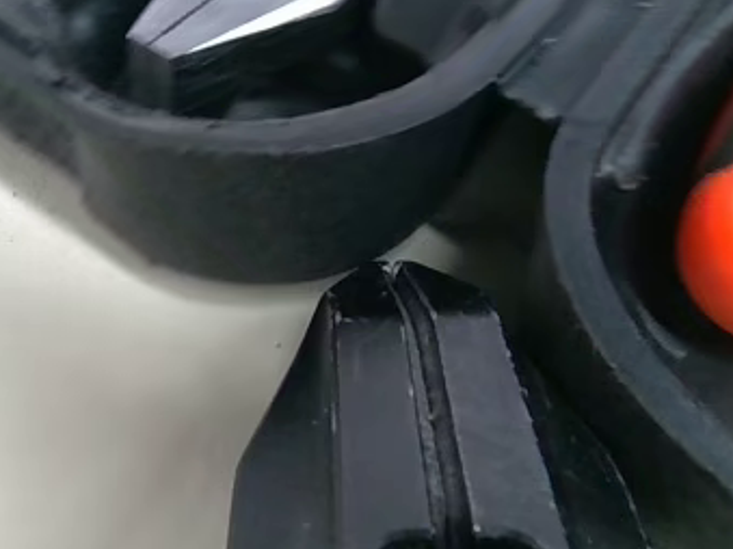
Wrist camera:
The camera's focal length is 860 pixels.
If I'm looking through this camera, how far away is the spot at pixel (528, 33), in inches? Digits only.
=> 3.4
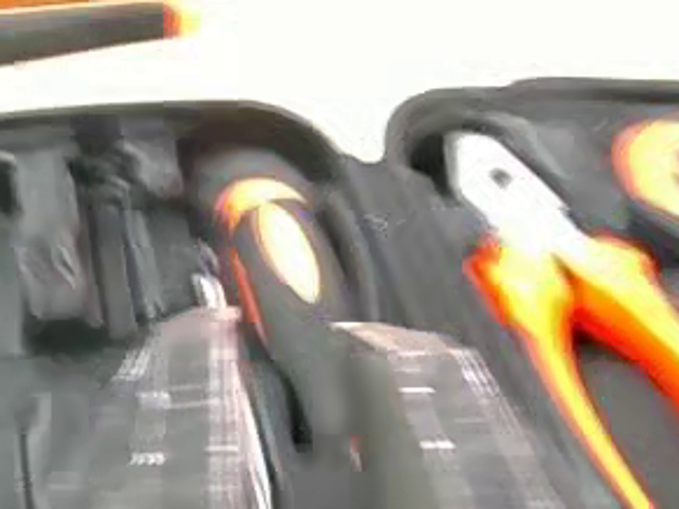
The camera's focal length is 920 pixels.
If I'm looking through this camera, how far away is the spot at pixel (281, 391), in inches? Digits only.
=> 7.6
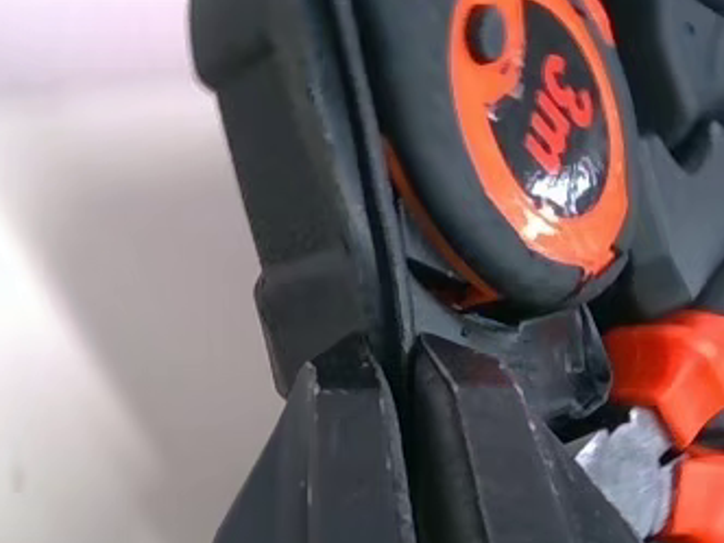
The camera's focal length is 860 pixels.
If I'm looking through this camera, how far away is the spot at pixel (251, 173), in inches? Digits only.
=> 4.1
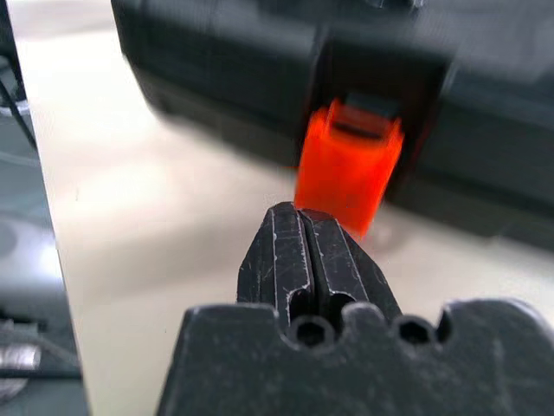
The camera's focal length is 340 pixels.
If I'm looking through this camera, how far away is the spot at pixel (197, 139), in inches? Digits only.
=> 6.5
